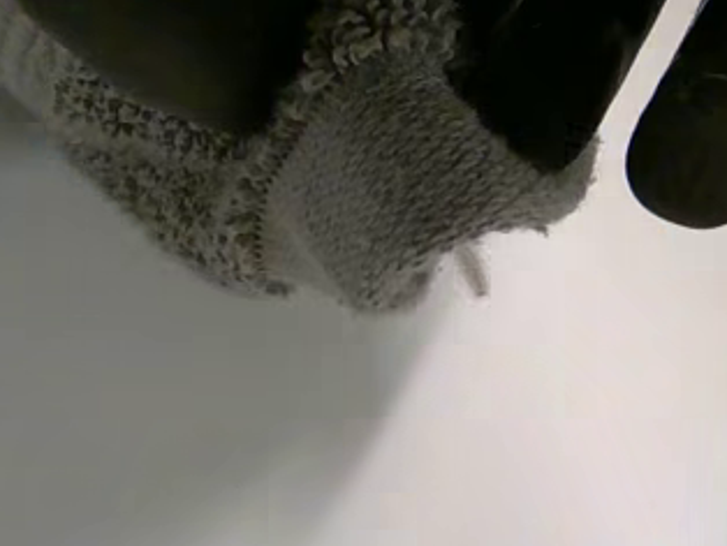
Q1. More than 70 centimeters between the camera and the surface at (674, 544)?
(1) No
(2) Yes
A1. 1

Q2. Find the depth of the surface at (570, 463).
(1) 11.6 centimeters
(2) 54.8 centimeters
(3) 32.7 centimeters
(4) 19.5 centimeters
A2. 3

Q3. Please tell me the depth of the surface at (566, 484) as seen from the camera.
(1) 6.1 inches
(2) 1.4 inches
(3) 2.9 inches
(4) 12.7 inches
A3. 4

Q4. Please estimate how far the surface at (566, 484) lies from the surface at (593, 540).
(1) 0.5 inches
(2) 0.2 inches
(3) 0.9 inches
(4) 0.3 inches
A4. 3

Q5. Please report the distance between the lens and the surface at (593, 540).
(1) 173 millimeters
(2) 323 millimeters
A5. 2

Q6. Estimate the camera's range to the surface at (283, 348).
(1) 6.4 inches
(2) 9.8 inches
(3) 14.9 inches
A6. 2

